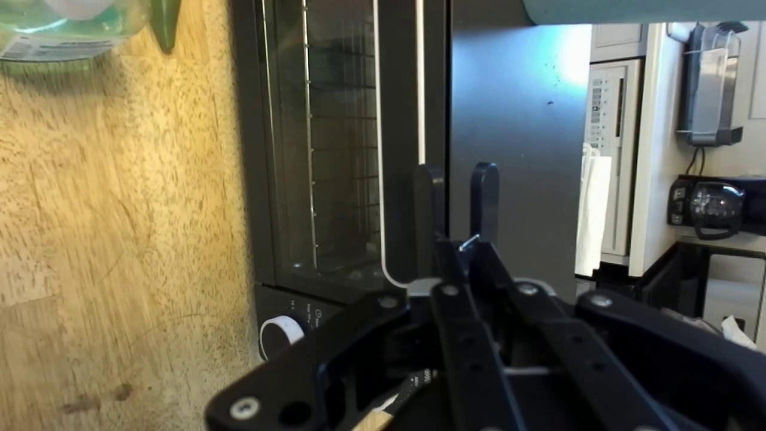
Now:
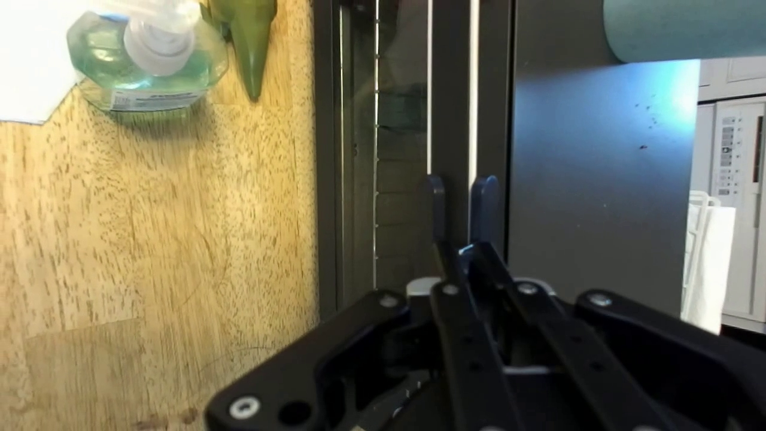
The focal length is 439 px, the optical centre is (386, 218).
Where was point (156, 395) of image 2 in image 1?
[83, 375]
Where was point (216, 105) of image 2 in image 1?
[124, 56]
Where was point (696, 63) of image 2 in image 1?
[589, 27]
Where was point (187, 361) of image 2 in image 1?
[115, 336]
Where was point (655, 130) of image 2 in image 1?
[559, 87]
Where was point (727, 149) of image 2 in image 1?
[597, 108]
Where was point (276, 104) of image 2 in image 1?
[192, 57]
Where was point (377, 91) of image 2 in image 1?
[306, 46]
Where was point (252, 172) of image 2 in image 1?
[170, 132]
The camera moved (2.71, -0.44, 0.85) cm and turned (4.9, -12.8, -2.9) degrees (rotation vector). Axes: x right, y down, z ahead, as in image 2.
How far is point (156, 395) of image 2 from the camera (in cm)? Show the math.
Match in image 1: (83, 375)
Lens distortion: small
Without the rotation = (83, 375) rotated by (-4.9, 12.8, 2.9) degrees = (196, 385)
Disparity in x = 196 − 156 = 40 px
Pixels from centre = 196 − 386 = -190 px
Depth = (focal length × move right − pixels from centre × move ahead) ÷ disparity = (439 × 2.71 − (-190) × 0.85) ÷ 40 = (1189.69 − (-161.5)) ÷ 40 = 1351.19 ÷ 40 = 33.8 cm
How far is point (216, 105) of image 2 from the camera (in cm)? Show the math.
Match in image 1: (124, 56)
Lens distortion: small
Without the rotation = (124, 56) rotated by (-4.9, 12.8, 2.9) degrees = (254, 101)
Disparity in x = 254 − 216 = 38 px
Pixels from centre = 254 − 386 = -132 px
Depth = (focal length × move right − pixels from centre × move ahead) ÷ disparity = (439 × 2.71 − (-132) × 0.85) ÷ 38 = (1189.69 − (-112.2)) ÷ 38 = 1301.89 ÷ 38 = 34.3 cm
